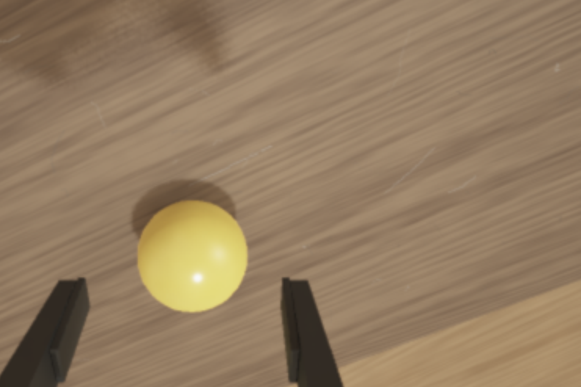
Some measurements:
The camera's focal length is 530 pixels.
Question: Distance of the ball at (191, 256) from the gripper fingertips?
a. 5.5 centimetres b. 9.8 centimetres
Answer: b. 9.8 centimetres

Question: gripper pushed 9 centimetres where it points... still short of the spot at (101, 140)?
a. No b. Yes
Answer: b. Yes

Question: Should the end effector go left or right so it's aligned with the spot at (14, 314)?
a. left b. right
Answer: a. left

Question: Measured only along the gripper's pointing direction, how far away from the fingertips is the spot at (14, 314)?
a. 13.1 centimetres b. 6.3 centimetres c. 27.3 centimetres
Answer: a. 13.1 centimetres

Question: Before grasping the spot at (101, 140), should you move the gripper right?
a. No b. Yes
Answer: a. No

